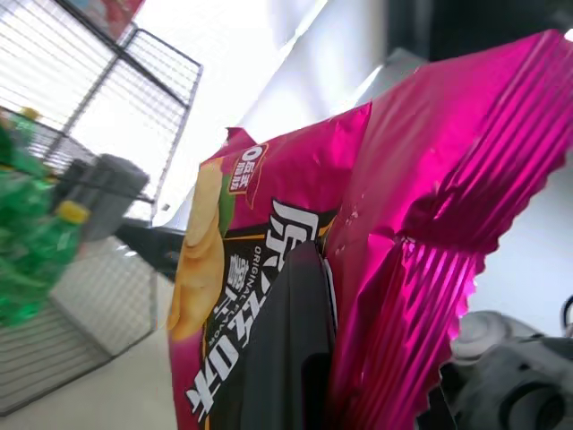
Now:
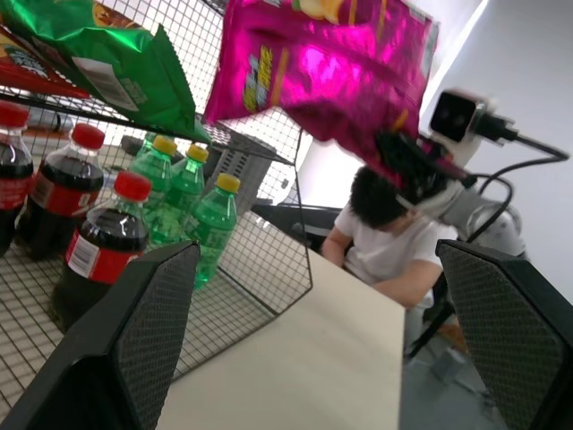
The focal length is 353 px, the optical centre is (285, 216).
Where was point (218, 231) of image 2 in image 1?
[51, 263]
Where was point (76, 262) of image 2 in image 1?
out of view
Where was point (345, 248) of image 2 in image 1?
hidden
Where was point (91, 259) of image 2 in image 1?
out of view
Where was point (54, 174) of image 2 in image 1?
out of view
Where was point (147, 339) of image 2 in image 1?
on the gripper
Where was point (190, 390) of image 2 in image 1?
out of view
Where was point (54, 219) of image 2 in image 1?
out of view
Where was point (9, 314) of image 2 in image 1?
out of view
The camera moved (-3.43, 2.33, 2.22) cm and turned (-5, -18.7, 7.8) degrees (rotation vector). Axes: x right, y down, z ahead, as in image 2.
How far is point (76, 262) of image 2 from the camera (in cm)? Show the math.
Same point in image 1: out of view, so can't triangulate
Estimated depth ≈ 29.7 cm
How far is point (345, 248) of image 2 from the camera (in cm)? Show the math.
Same point in image 1: hidden, so can't triangulate
Estimated depth ≈ 123.3 cm
